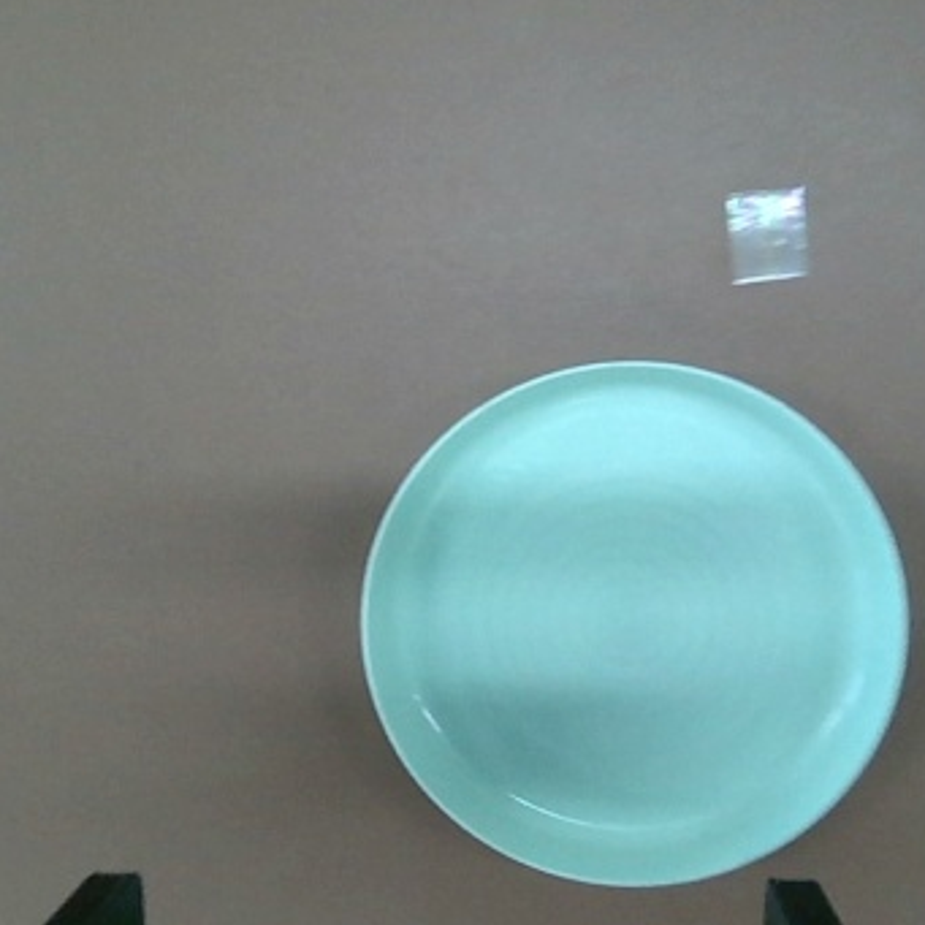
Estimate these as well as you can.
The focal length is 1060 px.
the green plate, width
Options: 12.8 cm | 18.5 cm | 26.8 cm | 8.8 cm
18.5 cm
